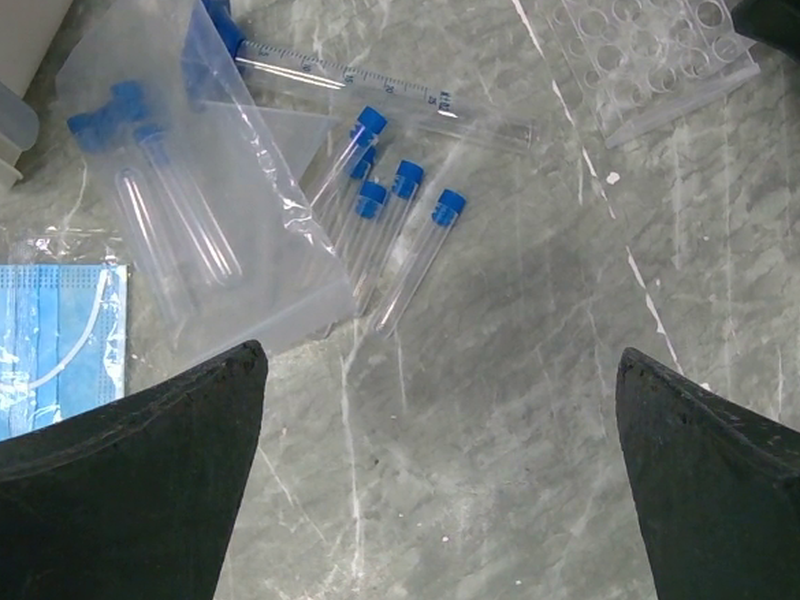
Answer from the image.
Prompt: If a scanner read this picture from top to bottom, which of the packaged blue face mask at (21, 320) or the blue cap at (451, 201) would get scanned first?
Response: The blue cap.

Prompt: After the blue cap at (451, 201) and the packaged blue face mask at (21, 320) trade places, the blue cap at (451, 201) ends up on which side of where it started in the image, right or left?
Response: Left.

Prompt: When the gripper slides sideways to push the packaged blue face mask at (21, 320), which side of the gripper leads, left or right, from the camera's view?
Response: Left.

